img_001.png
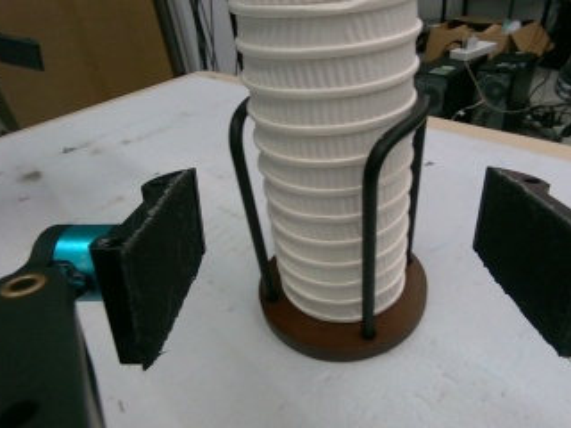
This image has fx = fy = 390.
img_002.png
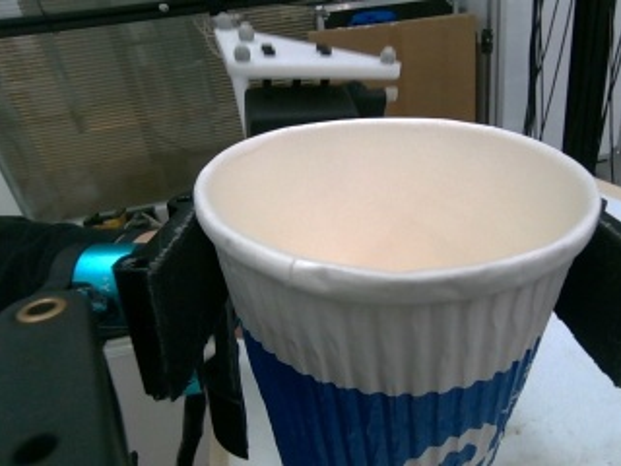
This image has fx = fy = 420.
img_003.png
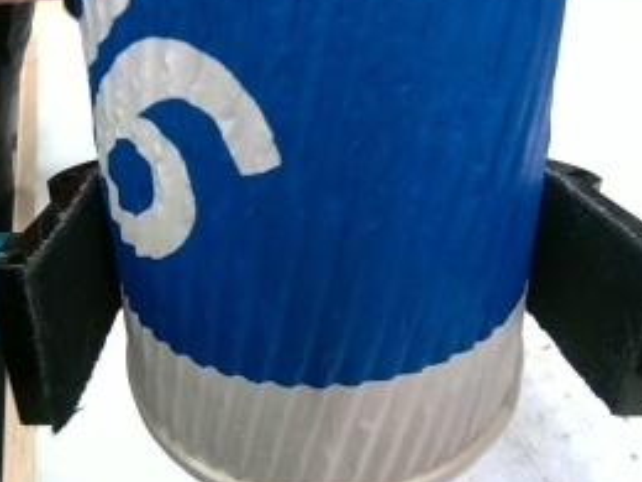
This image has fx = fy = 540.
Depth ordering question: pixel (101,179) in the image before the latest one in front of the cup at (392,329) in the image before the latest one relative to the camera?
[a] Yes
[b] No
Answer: b
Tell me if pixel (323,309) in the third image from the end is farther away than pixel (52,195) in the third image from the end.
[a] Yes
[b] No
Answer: b
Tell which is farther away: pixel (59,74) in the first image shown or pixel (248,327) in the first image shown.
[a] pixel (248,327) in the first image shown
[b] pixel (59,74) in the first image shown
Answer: b
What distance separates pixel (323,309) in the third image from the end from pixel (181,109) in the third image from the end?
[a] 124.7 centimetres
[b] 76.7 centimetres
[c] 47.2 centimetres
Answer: c
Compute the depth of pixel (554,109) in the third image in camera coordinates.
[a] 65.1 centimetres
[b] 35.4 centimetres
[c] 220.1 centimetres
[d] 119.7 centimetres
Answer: b
